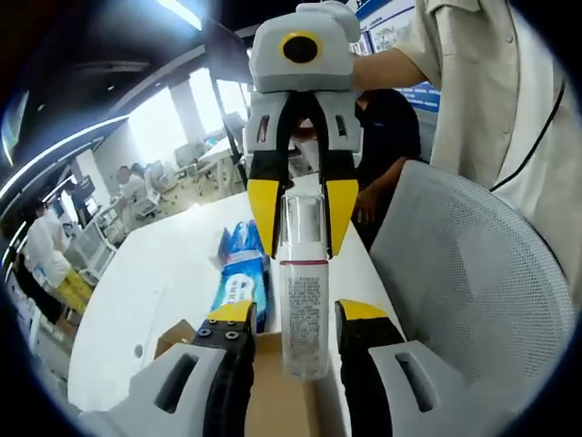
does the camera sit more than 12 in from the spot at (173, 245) Yes.
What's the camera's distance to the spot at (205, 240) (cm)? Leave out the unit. 59
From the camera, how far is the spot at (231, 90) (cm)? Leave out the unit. 365
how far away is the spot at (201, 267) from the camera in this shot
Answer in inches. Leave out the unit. 19
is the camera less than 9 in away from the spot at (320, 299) Yes.
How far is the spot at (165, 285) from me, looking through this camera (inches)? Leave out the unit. 18
